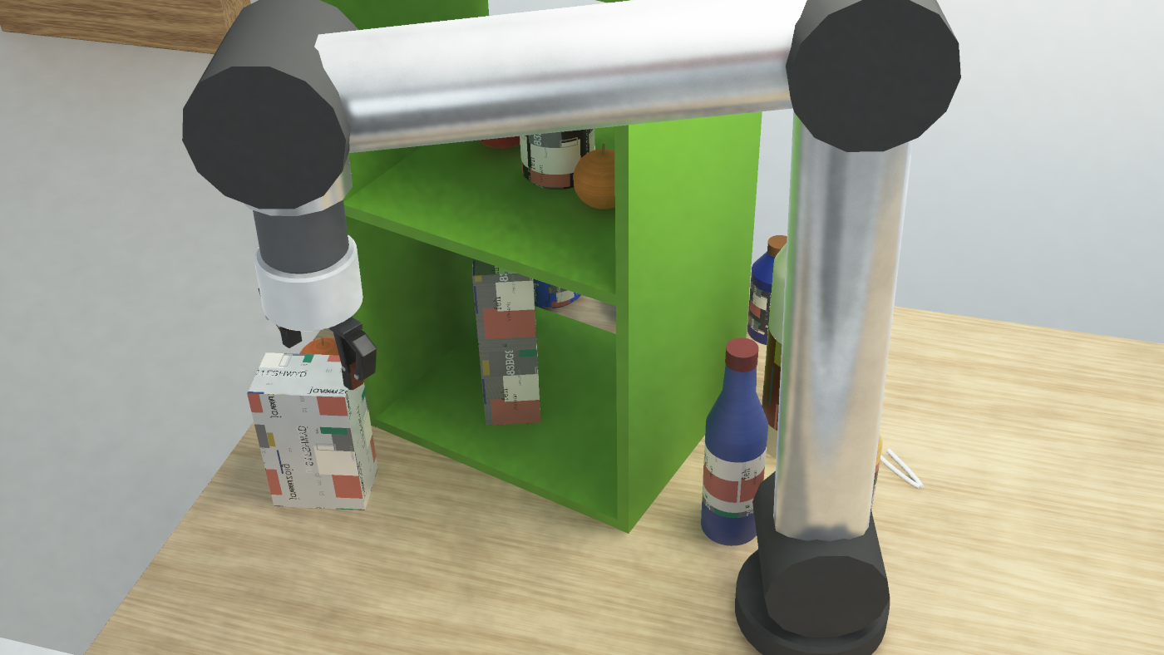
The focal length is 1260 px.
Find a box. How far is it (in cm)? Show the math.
Position in the image: (506, 344)
Opposite edges: (478, 342), (536, 339)
Apparent span = √((536 − 478)² + (342 − 339)²) = 58 px
Physical span ≈ 6.2 cm
Distance from the camera = focal length × physical span / apparent span = 1260 × 6.2 / 58 = 134.7 cm
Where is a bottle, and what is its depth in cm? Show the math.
Position in the image: (734, 450)
Opposite edges: (705, 439), (766, 444)
Apparent span = √((766 − 705)² + (444 − 439)²) = 61 px
Physical span ≈ 5.7 cm
Distance from the camera = focal length × physical span / apparent span = 1260 × 5.7 / 61 = 117.7 cm
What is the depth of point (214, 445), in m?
2.61
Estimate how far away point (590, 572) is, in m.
1.25
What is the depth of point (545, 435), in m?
1.39
